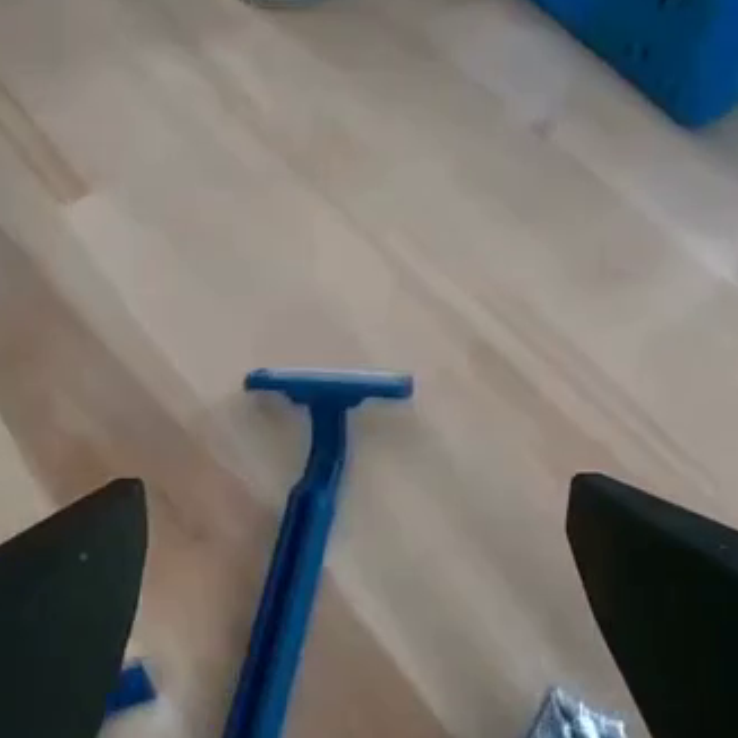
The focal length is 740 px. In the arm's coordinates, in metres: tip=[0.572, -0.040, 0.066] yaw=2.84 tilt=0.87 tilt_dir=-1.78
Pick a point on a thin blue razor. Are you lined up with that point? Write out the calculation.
Thin blue razor: pixel (292, 533)
Going straight down, the gripper lands at: (377, 596)
Gap right in the image ≈ -0.019 m
Gap up in the image ≈ 0.013 m
Image right, in the arm's axes = (cos(yaw), sin(yaw)) = (cos(2.84), sin(2.84)) = (-0.955, 0.297)
Image up, in the arm's axes = (-sin(yaw), cos(yaw)) = (-0.297, -0.955)
Move = gap right × image right + gap up × image up = -0.019 × (-0.955, 0.297) + 0.013 × (-0.297, -0.955) = (0.014, -0.018) m
Goal = tip + move = (0.572, -0.040) + (0.014, -0.018) = (0.586, -0.058) m
Distance to move = √(0.014² + (-0.018)²) = 0.023 m
Lined up (within 0.02 m)? 0.023 ≥ 0.02, so no
